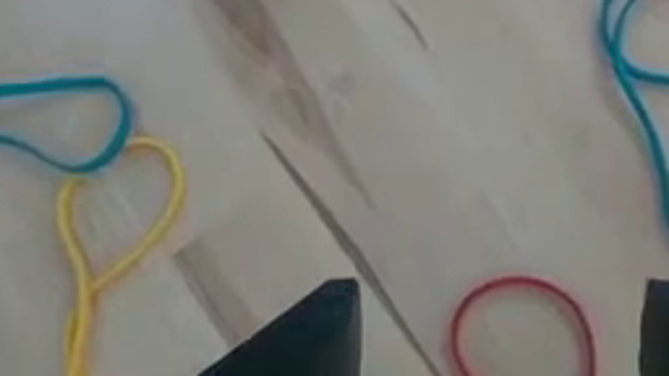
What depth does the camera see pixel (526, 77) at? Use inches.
Its depth is about 9.6 in.
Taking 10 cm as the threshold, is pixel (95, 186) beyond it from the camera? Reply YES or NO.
YES
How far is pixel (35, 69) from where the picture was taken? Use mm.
Close to 286 mm.
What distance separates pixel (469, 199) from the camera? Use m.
Looks like 0.242 m.
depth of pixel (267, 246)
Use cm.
The depth is 25.5 cm.
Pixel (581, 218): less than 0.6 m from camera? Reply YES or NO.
YES
